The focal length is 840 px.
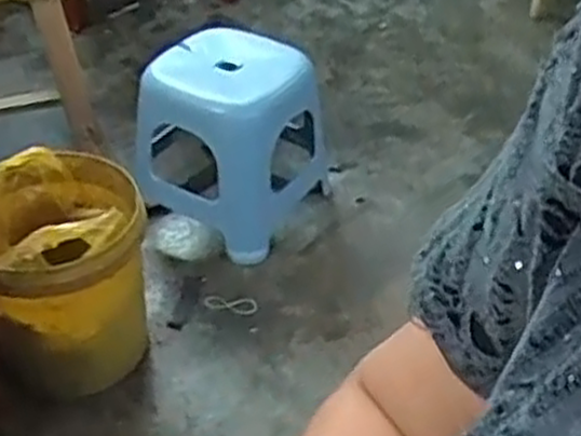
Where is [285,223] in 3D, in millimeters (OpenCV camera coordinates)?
(-9, 11, 1560)

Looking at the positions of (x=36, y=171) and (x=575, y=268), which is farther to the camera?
(x=36, y=171)

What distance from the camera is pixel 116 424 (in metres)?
1.261

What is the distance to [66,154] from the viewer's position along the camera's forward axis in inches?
50.35

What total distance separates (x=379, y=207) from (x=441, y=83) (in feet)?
1.958

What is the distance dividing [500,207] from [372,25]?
2058 mm

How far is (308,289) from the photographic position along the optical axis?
147.5 centimetres

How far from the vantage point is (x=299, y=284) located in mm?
1487

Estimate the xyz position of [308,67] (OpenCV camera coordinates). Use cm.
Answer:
(3.2, -27.7, 156.2)

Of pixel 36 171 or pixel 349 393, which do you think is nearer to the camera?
pixel 349 393

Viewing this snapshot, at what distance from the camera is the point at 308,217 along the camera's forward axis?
1.590 m

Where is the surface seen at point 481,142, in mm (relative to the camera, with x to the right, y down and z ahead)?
(421, -165, 1883)

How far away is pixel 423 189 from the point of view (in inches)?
68.33

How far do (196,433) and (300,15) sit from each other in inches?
52.61

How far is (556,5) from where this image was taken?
232.9 centimetres

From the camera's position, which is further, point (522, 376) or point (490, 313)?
point (490, 313)

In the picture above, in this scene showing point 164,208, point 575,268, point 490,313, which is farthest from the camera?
point 164,208

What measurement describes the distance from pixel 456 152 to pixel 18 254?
1074 millimetres

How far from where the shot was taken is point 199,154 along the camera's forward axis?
1.599 m

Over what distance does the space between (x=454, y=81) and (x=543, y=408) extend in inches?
78.10

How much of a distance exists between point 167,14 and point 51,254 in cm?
132.0

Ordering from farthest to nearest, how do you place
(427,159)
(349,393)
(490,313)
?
(427,159) → (349,393) → (490,313)

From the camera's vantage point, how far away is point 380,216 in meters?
1.646
